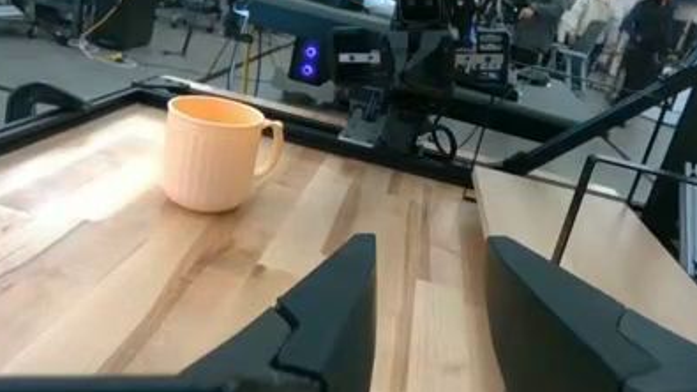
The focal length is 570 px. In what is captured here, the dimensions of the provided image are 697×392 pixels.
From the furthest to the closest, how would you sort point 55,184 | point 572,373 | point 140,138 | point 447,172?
point 447,172 → point 140,138 → point 55,184 → point 572,373

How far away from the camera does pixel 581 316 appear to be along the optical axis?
71 millimetres

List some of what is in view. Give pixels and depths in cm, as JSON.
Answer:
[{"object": "orange mug", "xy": [214, 150], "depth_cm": 42.2}]

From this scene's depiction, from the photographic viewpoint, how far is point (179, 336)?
31.1 cm

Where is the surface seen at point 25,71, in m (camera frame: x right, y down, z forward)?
(-1.696, -0.657, 3.047)

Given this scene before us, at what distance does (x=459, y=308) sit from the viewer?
1.246 ft

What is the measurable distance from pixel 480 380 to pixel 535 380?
25.6 centimetres

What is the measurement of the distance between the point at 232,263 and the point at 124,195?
0.11m

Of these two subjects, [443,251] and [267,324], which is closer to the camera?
[267,324]

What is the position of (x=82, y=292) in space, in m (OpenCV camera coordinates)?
(-0.147, 0.053, 0.328)

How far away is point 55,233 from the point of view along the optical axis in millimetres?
372

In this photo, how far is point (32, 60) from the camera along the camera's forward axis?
10.548 ft

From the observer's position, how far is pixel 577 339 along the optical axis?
0.07m

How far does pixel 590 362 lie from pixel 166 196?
41.0 cm

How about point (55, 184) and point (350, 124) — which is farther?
point (350, 124)

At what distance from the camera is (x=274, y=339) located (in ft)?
0.22

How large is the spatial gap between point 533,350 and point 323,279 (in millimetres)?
32

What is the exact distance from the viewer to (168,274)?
14.03 inches
